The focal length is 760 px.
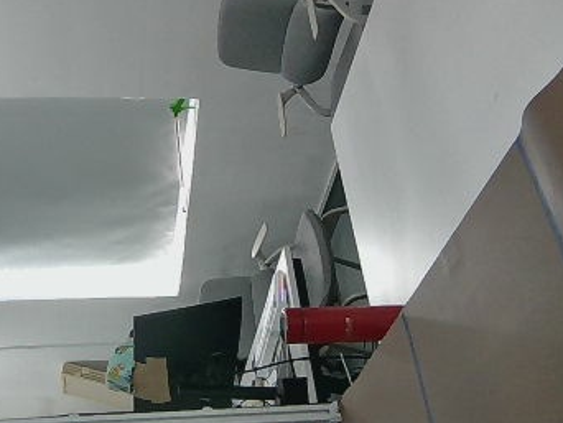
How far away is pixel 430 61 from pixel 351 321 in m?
0.47

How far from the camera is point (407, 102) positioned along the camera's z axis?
1387 millimetres

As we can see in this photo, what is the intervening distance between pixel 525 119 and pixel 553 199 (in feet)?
0.30

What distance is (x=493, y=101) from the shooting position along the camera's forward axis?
1.09 m

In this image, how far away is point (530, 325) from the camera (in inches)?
31.77

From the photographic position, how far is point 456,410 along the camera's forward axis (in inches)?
38.50

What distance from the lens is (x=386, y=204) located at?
150.6 cm

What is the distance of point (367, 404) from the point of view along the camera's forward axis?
1.30m

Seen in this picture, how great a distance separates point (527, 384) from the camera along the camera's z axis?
817 mm

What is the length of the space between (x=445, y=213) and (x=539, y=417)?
49.3 cm

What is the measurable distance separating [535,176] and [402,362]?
449 millimetres

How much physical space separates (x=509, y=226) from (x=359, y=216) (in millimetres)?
818

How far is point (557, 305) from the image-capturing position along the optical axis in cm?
76.0

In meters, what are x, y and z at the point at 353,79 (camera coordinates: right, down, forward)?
(0.157, -0.290, 1.687)

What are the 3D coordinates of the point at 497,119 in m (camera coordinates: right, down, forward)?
(0.300, -0.128, 1.080)

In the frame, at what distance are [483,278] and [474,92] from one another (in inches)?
13.85

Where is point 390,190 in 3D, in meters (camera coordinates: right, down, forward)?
(0.208, -0.041, 1.475)

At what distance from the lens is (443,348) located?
101.2 centimetres
